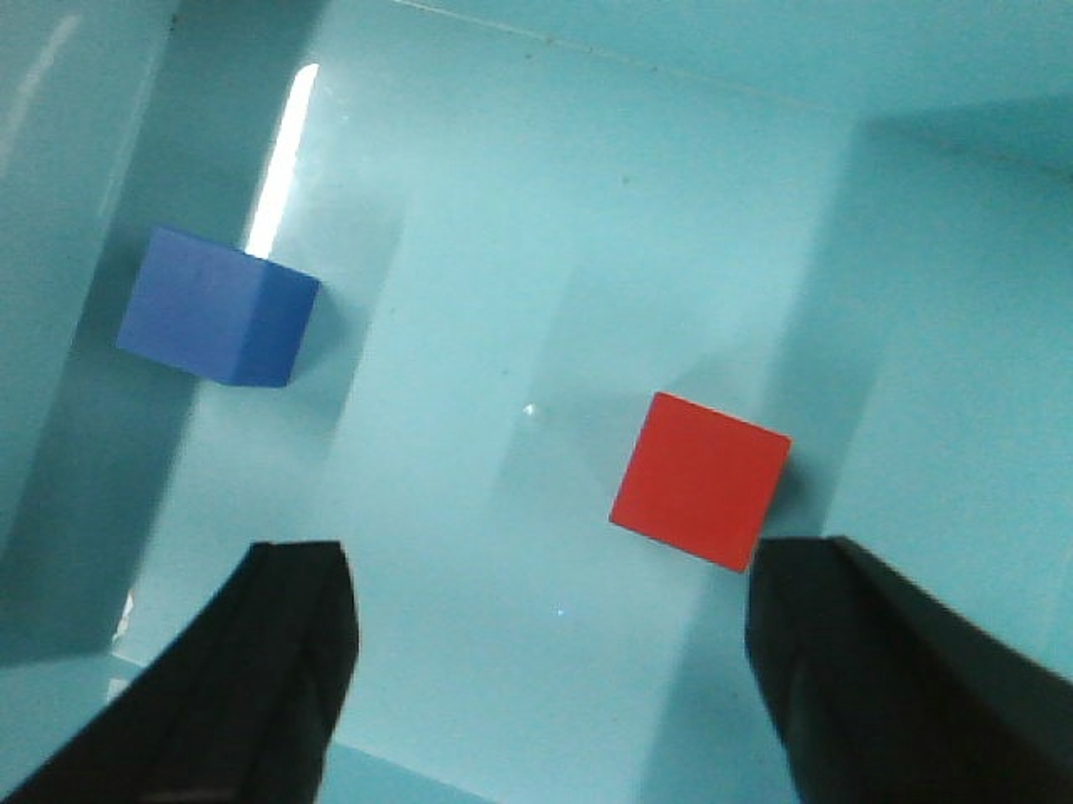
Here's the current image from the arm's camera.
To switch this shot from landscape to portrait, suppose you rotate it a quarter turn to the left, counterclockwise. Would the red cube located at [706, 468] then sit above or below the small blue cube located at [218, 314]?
Above
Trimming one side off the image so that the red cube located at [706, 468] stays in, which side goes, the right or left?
Left
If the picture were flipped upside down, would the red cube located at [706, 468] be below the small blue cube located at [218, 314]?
No
